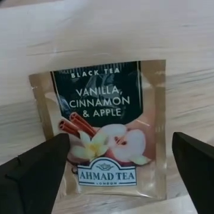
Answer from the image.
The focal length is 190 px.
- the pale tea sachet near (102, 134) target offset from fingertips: 1.1 cm to the left, 1.0 cm up and 0.9 cm back
